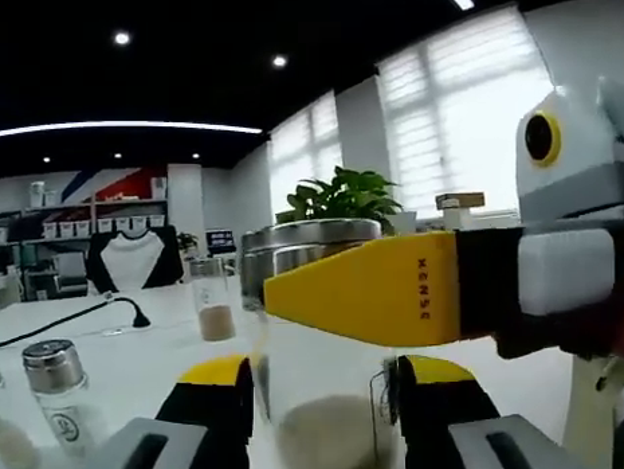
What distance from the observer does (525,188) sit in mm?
122

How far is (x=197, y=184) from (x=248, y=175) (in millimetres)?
1075

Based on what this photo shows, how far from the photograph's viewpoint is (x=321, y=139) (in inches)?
138.67

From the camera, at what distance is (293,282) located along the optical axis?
67 mm

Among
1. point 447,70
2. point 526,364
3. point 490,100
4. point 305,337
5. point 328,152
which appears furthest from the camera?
point 328,152

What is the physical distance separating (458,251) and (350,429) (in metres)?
0.066

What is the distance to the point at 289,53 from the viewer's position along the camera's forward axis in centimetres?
279.8

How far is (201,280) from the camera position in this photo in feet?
1.279

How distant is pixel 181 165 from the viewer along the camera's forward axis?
5039 millimetres

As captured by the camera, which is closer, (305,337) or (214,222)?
(305,337)

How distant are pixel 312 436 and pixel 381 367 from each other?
35 mm

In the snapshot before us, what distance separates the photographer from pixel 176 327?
1.529 feet

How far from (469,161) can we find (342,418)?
8.127 feet

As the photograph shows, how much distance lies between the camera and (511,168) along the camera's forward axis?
1.766 m

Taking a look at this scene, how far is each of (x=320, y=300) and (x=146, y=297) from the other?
3.012 ft

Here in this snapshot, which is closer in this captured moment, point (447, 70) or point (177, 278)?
point (177, 278)

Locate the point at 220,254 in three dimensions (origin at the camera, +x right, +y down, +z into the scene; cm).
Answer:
(-106.9, 23.4, 317.6)

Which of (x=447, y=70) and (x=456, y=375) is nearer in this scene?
(x=456, y=375)

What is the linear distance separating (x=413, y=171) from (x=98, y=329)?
2.628 m

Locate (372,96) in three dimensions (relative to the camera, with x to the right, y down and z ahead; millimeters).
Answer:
(641, -1508, 2762)

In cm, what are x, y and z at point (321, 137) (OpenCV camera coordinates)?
(11.3, -125.6, 352.0)

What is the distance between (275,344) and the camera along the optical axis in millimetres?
83

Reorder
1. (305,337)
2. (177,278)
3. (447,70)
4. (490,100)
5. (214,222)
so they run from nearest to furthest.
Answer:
(305,337), (177,278), (490,100), (447,70), (214,222)
